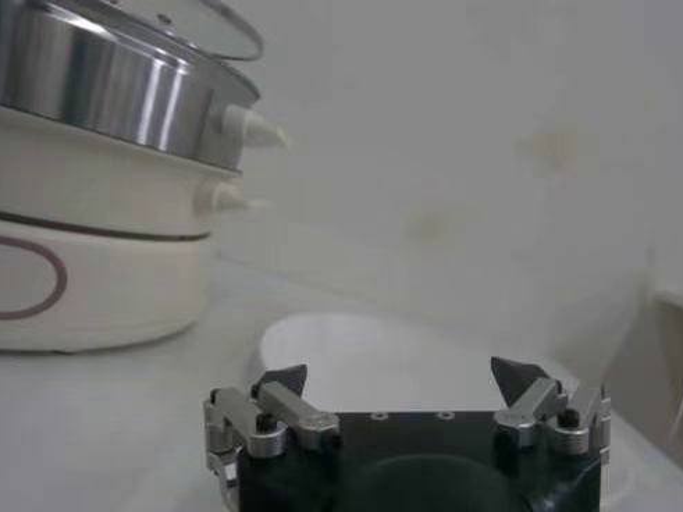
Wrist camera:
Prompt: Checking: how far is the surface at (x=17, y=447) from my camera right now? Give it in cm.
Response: 23.3

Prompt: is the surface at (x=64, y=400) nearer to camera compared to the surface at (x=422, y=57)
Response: yes

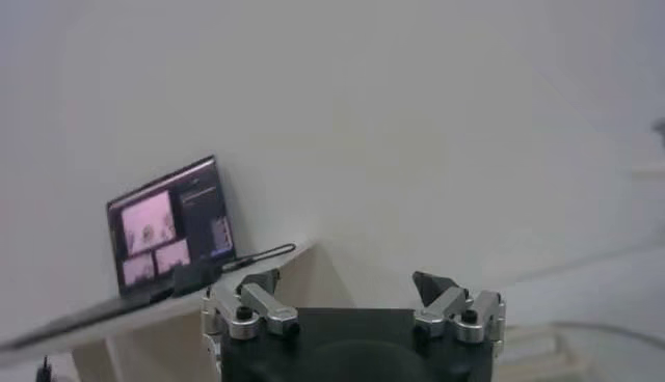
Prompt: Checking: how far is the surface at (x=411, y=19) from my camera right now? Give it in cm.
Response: 67.0

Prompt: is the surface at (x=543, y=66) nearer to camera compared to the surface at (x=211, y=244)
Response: yes

